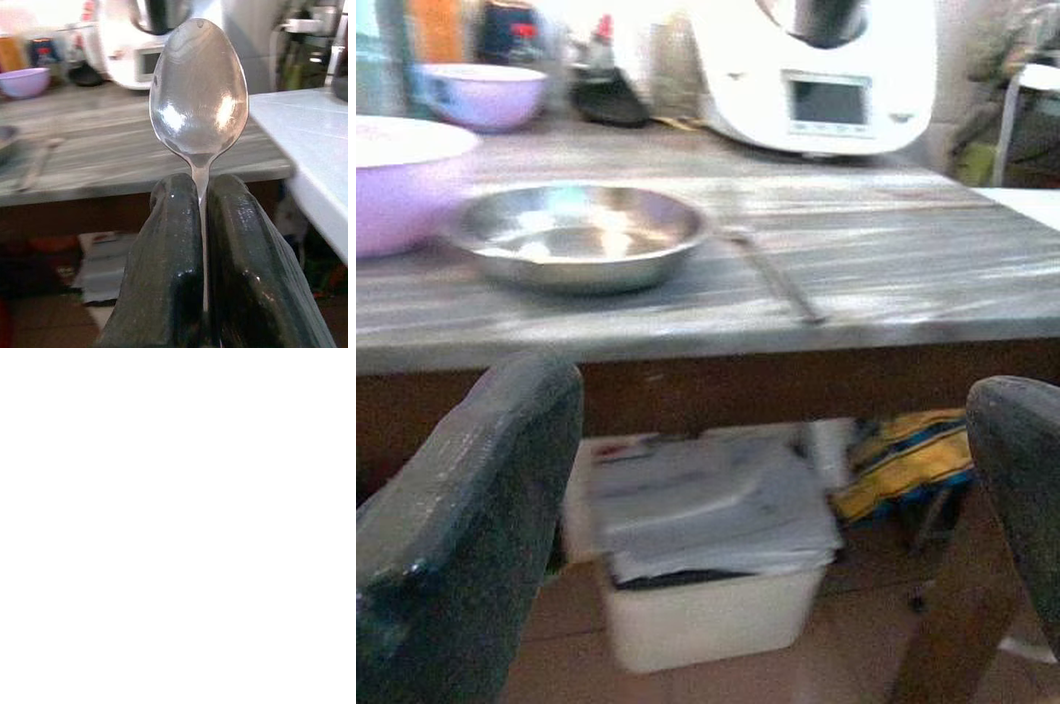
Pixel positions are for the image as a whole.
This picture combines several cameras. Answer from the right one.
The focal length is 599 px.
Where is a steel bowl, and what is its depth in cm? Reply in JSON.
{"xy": [579, 232], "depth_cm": 38.8}
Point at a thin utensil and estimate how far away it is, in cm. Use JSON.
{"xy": [773, 275], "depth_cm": 38.5}
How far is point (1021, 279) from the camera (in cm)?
41.3
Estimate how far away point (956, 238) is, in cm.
48.4
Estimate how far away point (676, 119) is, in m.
0.819
